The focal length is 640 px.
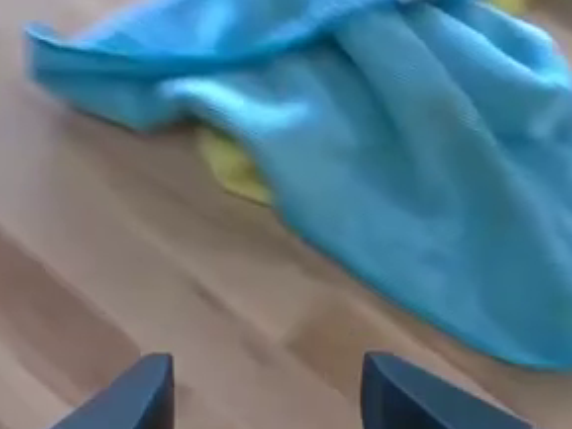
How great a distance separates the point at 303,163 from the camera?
0.325 meters

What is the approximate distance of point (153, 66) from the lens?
0.349 metres

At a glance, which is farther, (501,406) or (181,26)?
(181,26)

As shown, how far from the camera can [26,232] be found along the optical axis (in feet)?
1.092

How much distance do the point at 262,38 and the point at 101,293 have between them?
6.21 inches

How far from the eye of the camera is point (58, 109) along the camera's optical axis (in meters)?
0.366

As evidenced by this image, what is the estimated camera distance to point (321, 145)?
330 millimetres

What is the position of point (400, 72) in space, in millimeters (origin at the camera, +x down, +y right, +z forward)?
(-69, 55, 332)

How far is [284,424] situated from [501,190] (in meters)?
0.152

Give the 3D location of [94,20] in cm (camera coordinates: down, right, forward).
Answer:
(-11.8, -11.8, 39.4)

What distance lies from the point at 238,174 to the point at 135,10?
122mm

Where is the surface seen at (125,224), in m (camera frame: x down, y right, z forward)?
(0.005, -0.085, 0.336)

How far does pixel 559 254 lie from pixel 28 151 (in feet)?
0.918

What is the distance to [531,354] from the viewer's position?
30.7cm

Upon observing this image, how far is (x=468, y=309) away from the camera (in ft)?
1.043

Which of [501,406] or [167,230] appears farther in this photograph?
[167,230]

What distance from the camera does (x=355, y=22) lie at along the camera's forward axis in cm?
33.9

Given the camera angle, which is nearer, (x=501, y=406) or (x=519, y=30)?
(x=501, y=406)

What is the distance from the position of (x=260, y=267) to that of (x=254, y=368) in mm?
52

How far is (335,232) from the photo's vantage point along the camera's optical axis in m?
0.326

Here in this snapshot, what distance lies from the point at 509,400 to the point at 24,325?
238 millimetres
